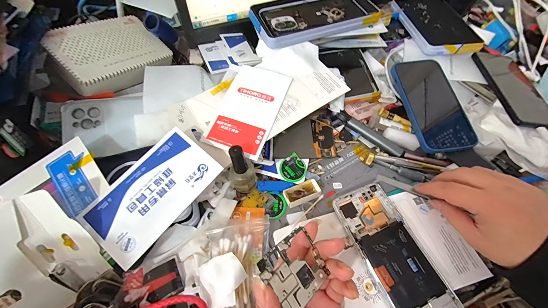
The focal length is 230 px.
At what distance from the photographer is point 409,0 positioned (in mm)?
507

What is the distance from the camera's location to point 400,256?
27.4 centimetres

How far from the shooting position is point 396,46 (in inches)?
17.61

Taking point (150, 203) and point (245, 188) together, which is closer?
point (150, 203)

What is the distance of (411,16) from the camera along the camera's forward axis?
450 mm

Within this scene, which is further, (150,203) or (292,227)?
(292,227)

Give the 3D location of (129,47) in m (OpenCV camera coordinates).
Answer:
(-0.215, -0.159, 0.349)

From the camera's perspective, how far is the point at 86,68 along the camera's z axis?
0.304 meters

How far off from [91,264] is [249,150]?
0.210 meters

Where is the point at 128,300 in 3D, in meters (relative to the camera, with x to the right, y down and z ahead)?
(-0.145, 0.146, 0.233)

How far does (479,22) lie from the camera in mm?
539

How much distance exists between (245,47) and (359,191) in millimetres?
287

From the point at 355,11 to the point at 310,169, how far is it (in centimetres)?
27.2

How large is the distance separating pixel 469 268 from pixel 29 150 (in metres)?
0.547

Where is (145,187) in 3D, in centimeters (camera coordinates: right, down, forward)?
(-14.3, 3.8, 26.2)

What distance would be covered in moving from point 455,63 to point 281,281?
1.534ft

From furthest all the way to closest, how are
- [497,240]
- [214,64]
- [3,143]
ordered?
[214,64], [3,143], [497,240]

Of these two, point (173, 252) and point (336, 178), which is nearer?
point (173, 252)

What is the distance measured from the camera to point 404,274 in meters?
0.266

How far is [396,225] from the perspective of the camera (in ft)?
0.950

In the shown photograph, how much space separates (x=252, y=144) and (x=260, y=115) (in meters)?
0.045

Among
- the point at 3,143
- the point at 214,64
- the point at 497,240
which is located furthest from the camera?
the point at 214,64

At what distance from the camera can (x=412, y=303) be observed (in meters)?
0.252
